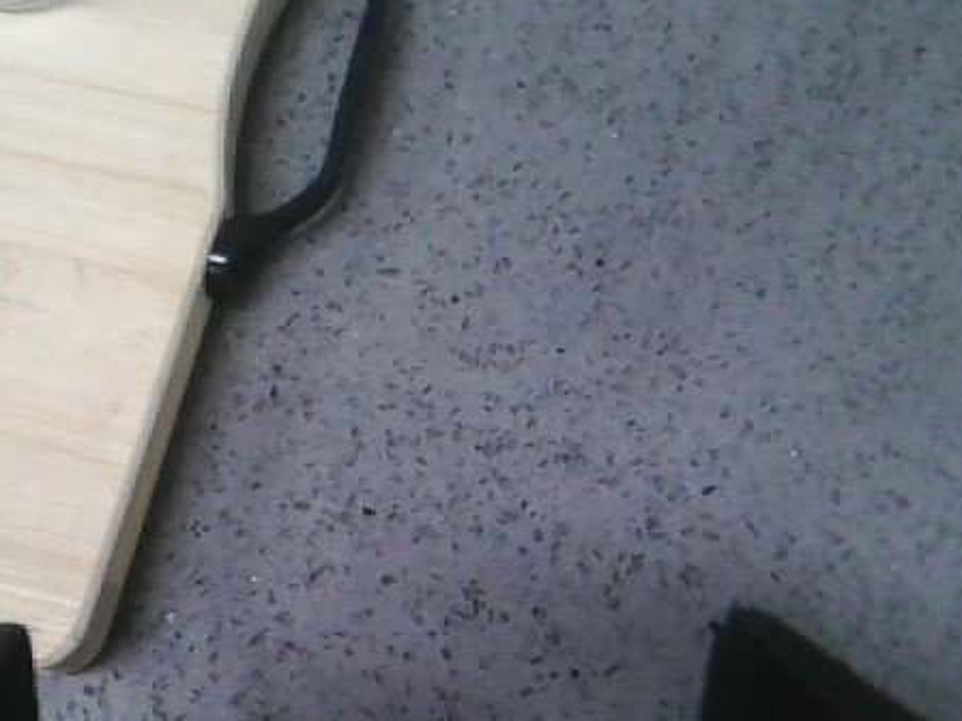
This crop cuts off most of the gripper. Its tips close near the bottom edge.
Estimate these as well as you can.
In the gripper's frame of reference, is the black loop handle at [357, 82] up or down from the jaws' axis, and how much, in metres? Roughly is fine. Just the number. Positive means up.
0.06
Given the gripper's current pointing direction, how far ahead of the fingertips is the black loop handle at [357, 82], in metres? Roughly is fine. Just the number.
0.15
